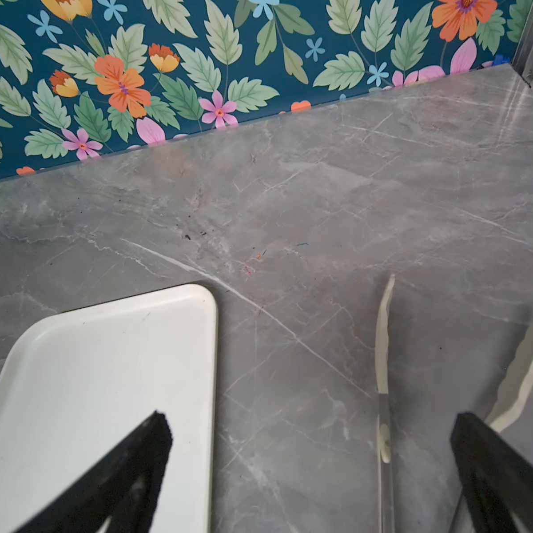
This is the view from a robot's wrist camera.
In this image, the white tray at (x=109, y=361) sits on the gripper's left.
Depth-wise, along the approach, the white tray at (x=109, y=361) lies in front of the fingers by 6.1 inches.
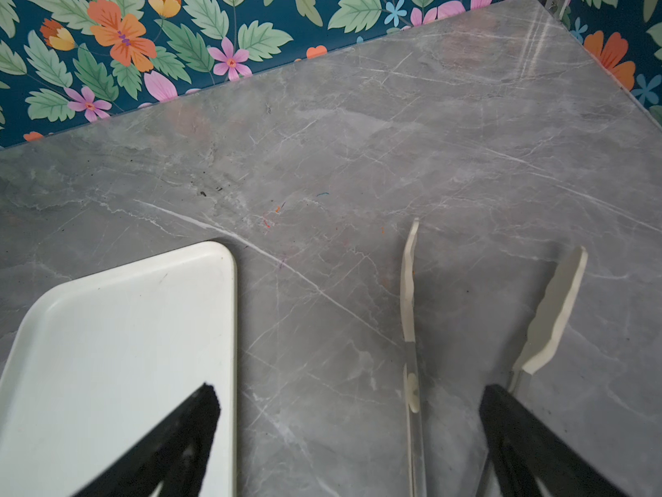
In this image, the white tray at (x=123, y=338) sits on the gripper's left.
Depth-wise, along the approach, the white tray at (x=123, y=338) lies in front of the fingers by 5.0 inches.
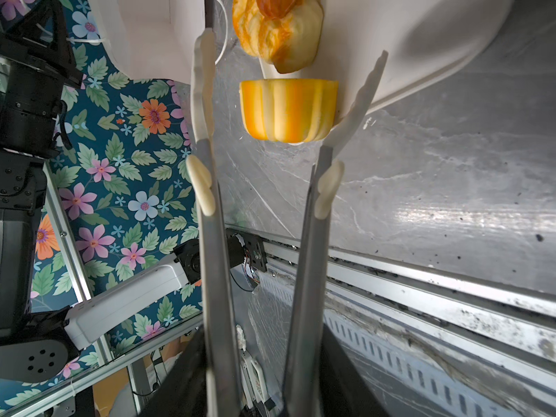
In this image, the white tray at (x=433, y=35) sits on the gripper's right.
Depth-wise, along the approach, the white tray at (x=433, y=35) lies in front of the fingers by 4.6 inches.
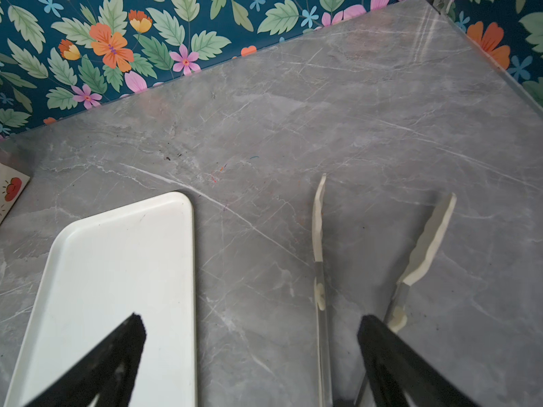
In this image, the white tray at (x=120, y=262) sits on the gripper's left.
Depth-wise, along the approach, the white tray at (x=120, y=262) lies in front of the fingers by 6.7 inches.
